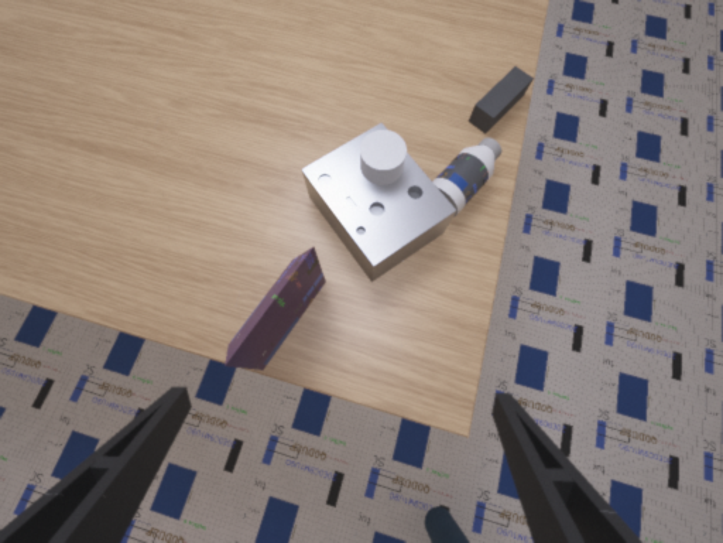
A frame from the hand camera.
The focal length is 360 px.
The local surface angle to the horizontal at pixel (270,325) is 90°.
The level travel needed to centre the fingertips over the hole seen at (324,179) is 223 mm.
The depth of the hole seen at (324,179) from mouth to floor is 5 mm.
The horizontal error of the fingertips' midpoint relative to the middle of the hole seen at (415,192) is 216 mm.
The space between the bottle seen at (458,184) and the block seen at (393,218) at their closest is 6 mm.
